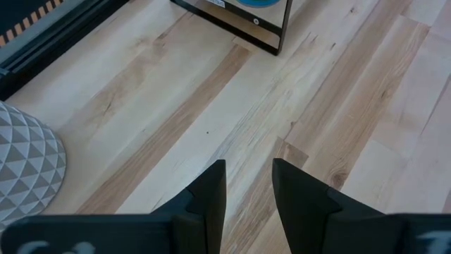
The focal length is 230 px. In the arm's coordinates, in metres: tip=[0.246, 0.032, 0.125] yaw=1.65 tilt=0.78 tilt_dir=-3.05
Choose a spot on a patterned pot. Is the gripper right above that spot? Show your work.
Patterned pot: at (32, 149)
Where the gripper would land: (240, 204)
Error right in the image ≈ -0.199 m
Error up in the image ≈ 0.046 m
Image right, in the arm's axes = (cos(yaw), sin(yaw)) = (cos(1.65), sin(1.65)) = (-0.079, 0.997)
Image up, in the arm's axes = (-sin(yaw), cos(yaw)) = (-0.997, -0.079)
Move = error right × image right + error up × image up = -0.199 × (-0.079, 0.997) + 0.046 × (-0.997, -0.079) = (-0.030, -0.202) m
Target = tip + move = (0.246, 0.032) + (-0.030, -0.202) = (0.216, -0.170) m
Length of the move = √((-0.030)² + (-0.202)²) = 0.204 m
Lined up (within 0.02 m)? 0.204 ≥ 0.02, so no
